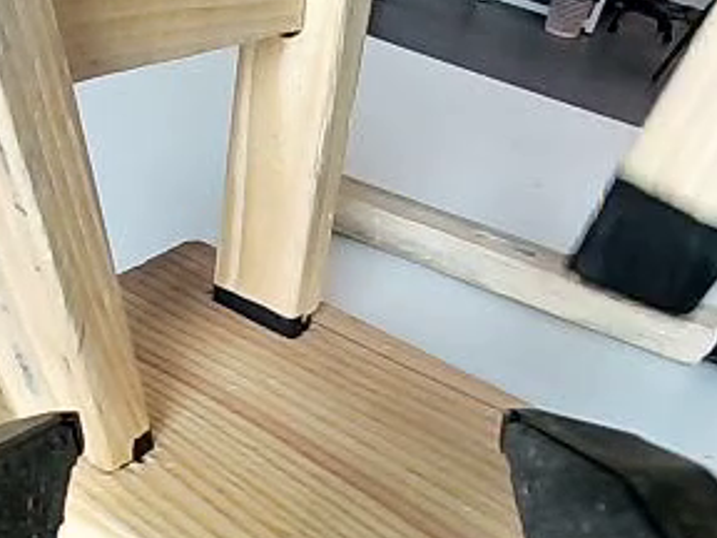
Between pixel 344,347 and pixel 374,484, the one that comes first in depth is pixel 374,484.
